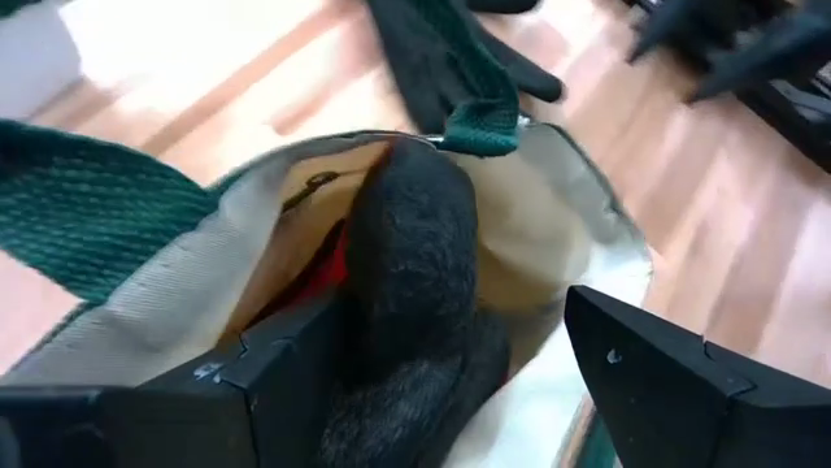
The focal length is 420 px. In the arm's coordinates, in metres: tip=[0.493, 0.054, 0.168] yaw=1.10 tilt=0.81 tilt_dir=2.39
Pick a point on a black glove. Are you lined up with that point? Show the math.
Black glove: pixel (409, 281)
Spot straight below the gripper: (457, 311)
Offset right in the picture: about -0.015 m
Offset up in the picture: about 0.005 m
Picture right, in the arm's axes = (cos(yaw), sin(yaw)) = (cos(1.10), sin(1.10)) = (0.454, 0.891)
Picture up, in the arm's axes = (-sin(yaw), cos(yaw)) = (-0.891, 0.454)
Move = offset right * picture right + offset up * picture up = -0.015 * (0.454, 0.891) + 0.005 * (-0.891, 0.454) = (-0.011, -0.011) m
New position = tip + move = (0.493, 0.054) + (-0.011, -0.011) = (0.482, 0.043) m
Length of the move = sqrt((-0.011)^2 + (-0.011)^2) = 0.016 m
Lined up (within 0.02 m)? 0.016 < 0.02, so yes
